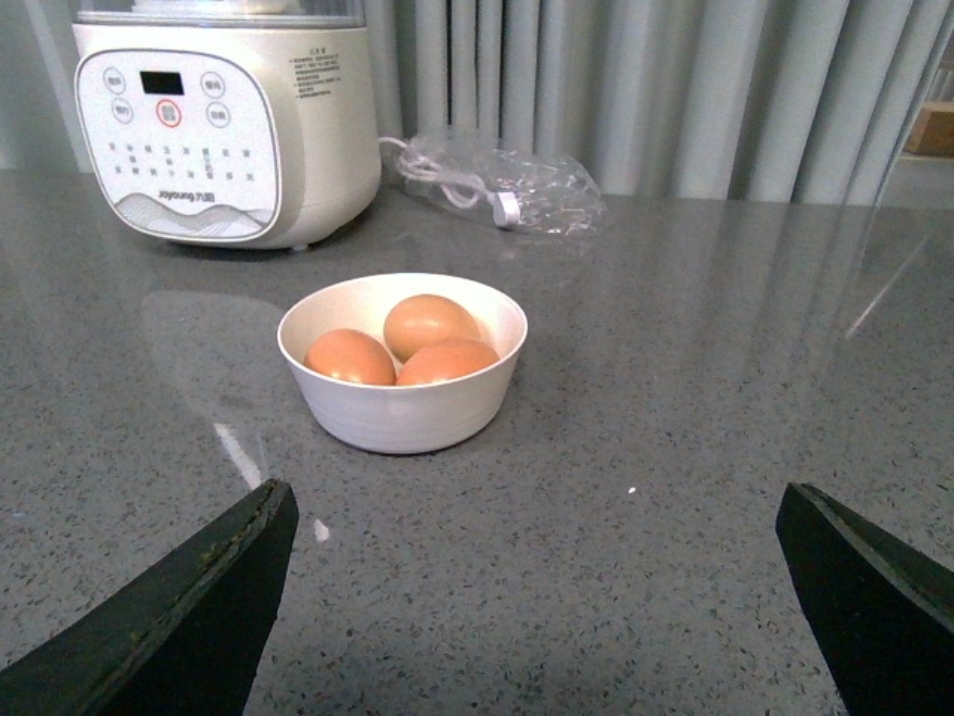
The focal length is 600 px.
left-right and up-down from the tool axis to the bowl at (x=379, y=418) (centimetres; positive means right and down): [-5, 7]
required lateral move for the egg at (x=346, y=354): left
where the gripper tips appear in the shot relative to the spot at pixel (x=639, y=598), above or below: above
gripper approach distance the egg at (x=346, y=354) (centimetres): 16
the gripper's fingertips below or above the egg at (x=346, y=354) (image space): below
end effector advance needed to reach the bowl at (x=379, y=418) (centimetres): 13
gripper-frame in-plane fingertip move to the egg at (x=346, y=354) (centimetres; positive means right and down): [-7, 6]
